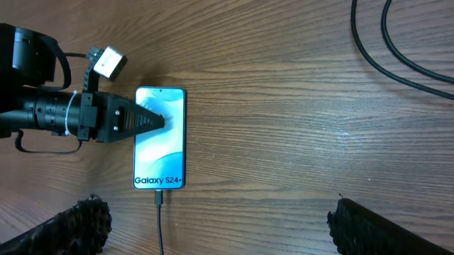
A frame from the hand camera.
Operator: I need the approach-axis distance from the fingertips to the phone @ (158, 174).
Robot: 21.4 centimeters
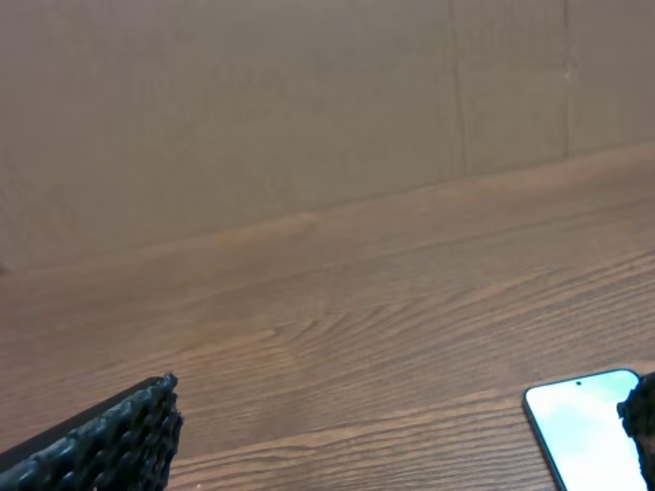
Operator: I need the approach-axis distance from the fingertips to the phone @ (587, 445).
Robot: 10.6 centimeters
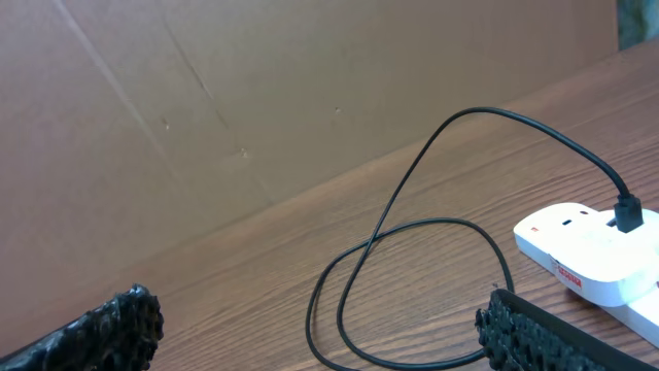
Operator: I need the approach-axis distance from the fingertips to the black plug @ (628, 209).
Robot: 11.2 centimeters
